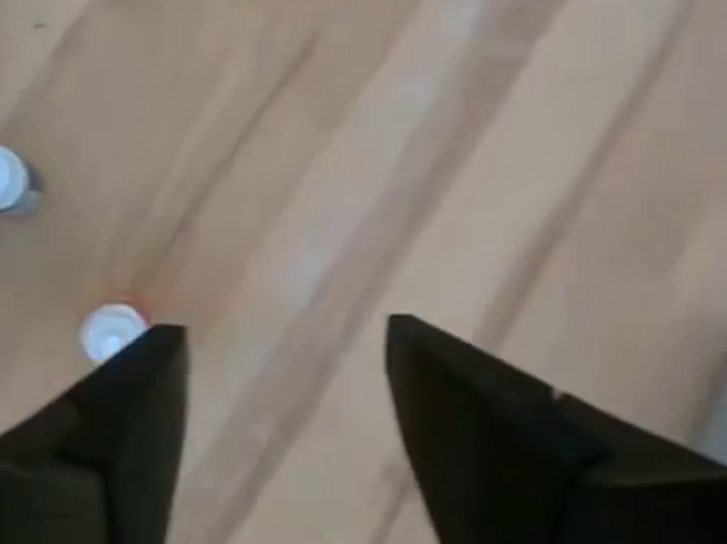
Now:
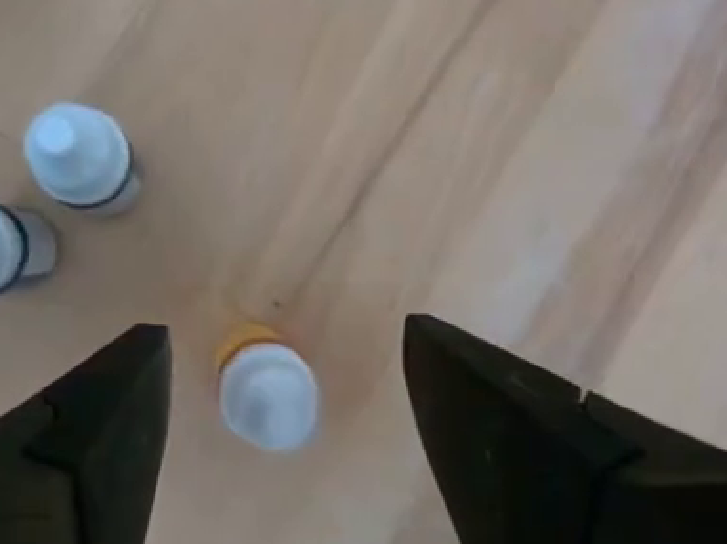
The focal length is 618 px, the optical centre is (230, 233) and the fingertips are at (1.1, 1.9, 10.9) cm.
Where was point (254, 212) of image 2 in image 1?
[122, 215]
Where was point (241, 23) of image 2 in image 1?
[115, 82]
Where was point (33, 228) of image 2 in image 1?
out of view
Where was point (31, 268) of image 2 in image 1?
out of view
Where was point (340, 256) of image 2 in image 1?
[182, 246]
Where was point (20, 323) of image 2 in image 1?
out of view
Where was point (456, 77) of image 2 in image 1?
[266, 125]
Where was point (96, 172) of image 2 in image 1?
[3, 191]
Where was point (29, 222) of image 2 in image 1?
out of view
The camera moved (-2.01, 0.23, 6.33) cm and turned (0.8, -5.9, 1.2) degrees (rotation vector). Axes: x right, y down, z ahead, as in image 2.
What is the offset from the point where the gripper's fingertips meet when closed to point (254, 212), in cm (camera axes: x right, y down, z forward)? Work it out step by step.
Same point in image 1: (122, 215)
Lens distortion: small
With the camera's turn undone = (122, 215) rotated by (-0.8, 5.9, -1.2) degrees = (186, 225)
Shift in x = 186 - 254 = -68 px
Pixels from centre = 186 - 230 = -44 px
Depth = (focal length × move right - pixels from centre × move ahead) / shift = (618 × (-2.01) - (-44) × 6.33) / (-68) = (-1242.18 - (-278.52)) / (-68) = -963.66 / (-68) = 14.2 cm
Right of the camera = (x - centre x) × depth / focal length = (254 - 230) × 14.2 / 618 = 0.6 cm
Down from the camera = (y - centre y) × depth / focal length = (212 - 233) × 14.2 / 618 = -0.5 cm
From the fingertips = (right, down, depth) - fingertips = (0.6, -0.5, 14.2) - (1.1, 1.9, 10.9) = (-0.5, -2.4, 3.3) cm
Is that point where the fingertips would close? no
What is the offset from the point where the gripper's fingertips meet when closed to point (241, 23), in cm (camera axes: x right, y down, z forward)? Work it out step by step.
Same point in image 1: (115, 82)
Lens distortion: small
With the camera's turn undone = (115, 82) rotated by (-0.8, 5.9, -1.2) degrees = (177, 95)
Shift in y = 95 - 23 = 72 px
Pixels from centre = 95 - 233 = -138 px
Depth = (focal length × move down - pixels from centre × move ahead) / shift = (618 × 0.23 - (-138) × 6.33) / 72 = (142.14 - (-873.54)) / 72 = 1015.68 / 72 = 14.1 cm
Right of the camera = (x - centre x) × depth / focal length = (241 - 230) × 14.1 / 618 = 0.3 cm
Down from the camera = (y - centre y) × depth / focal length = (23 - 233) × 14.1 / 618 = -4.8 cm
From the fingertips = (right, down, depth) - fingertips = (0.3, -4.8, 14.1) - (1.1, 1.9, 10.9) = (-0.8, -6.7, 3.2) cm
Is that point where the fingertips would close? no
